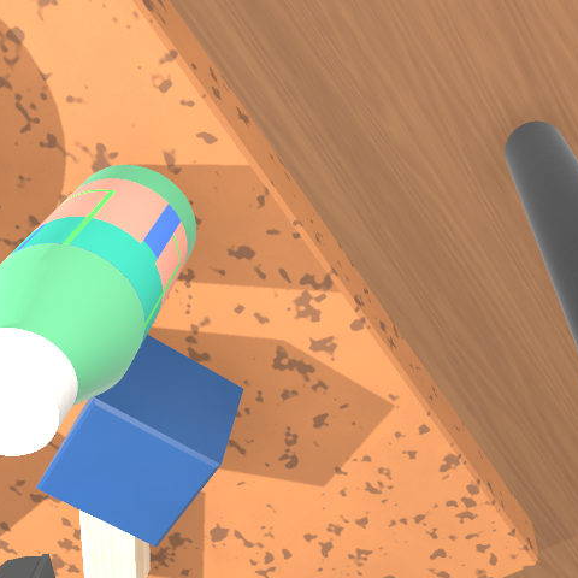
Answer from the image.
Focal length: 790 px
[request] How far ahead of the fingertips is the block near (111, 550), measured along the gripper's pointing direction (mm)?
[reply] 176 millimeters.
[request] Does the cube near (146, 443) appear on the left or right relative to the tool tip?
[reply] Left.
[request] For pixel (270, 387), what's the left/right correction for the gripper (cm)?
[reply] Left 4.1 centimeters.
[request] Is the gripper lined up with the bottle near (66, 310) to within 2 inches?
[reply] Nope.
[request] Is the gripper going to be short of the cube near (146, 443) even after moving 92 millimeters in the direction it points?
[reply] Yep.
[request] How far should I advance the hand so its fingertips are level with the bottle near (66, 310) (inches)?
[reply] 4.1 inches.
